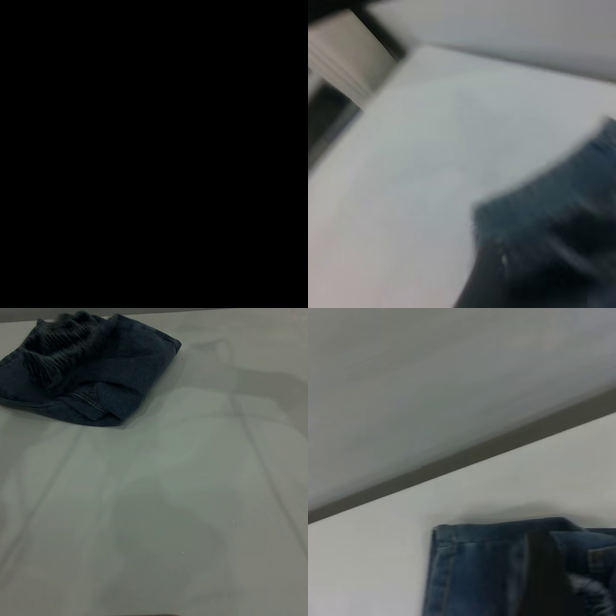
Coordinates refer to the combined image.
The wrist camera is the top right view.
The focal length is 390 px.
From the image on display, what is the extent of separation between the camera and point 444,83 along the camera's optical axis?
666 mm

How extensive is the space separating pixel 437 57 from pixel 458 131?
216 mm

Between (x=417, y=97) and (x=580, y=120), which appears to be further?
(x=417, y=97)

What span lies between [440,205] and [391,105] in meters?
0.304

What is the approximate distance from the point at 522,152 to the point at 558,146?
0.149 ft

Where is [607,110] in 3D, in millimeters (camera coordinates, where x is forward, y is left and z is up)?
(432, -160, 48)

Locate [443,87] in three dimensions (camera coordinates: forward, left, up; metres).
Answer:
(0.664, 0.032, 0.114)

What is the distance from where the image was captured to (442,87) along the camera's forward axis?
0.666 metres

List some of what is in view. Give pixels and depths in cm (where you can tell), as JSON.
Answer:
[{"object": "table", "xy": [419, 160], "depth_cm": 59.3}, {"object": "pants", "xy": [566, 224]}]

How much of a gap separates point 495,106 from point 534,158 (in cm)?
12.6

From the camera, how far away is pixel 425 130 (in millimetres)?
629

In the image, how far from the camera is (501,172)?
47.7cm

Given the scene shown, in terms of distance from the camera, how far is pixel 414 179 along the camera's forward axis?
57.3 centimetres

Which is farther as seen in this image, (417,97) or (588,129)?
(417,97)

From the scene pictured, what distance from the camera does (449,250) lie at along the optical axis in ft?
1.491

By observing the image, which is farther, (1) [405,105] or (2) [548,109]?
(1) [405,105]

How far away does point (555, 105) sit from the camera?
1.592ft

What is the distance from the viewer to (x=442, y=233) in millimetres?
477
